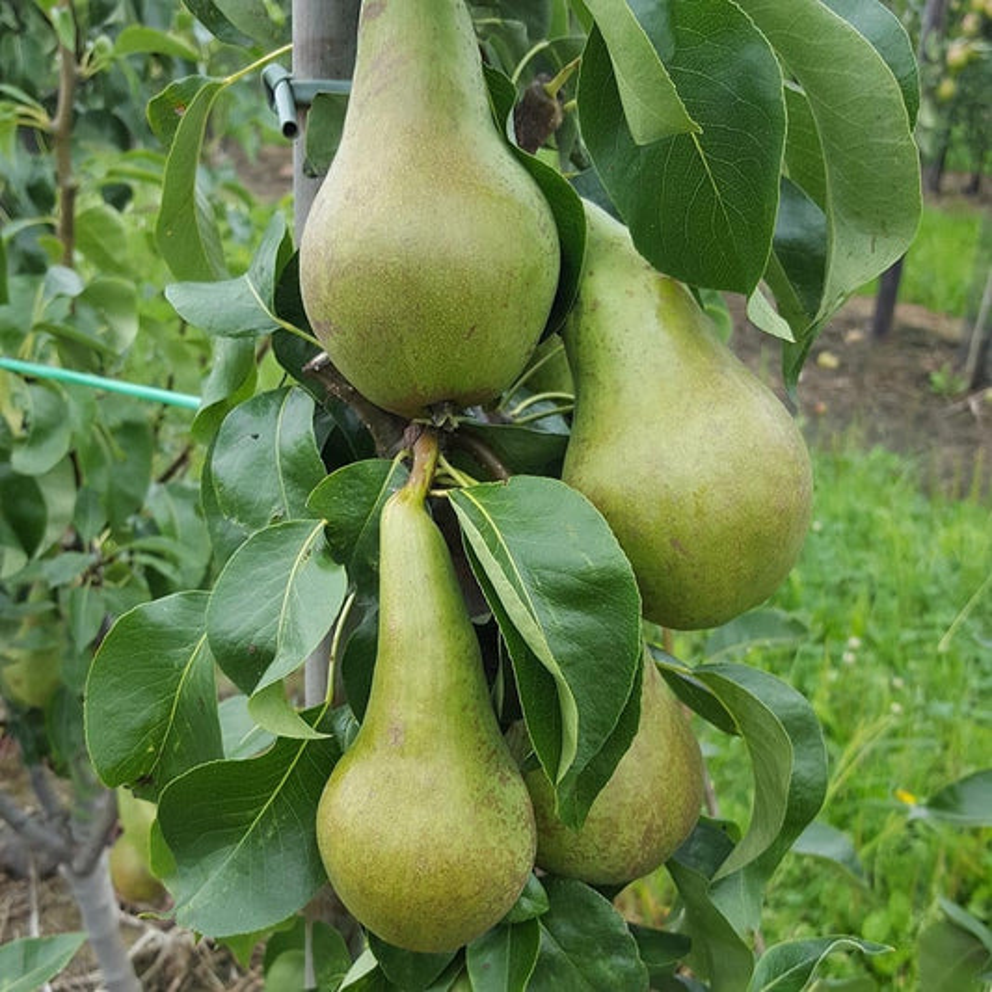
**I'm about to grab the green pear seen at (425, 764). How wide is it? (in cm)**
Close to 5.1 centimeters.

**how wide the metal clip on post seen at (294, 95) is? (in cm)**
I'd put it at 2.1 centimeters.

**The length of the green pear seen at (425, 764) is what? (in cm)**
Around 13.6 centimeters long.

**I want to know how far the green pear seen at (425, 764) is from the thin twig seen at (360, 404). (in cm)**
Approximately 11.8 centimeters.

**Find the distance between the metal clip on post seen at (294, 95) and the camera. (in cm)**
Close to 59.1 centimeters.

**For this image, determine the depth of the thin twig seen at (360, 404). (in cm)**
It's roughly 57.3 centimeters from the lens.

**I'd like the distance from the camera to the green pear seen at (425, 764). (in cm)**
I'd say 52.2 centimeters.

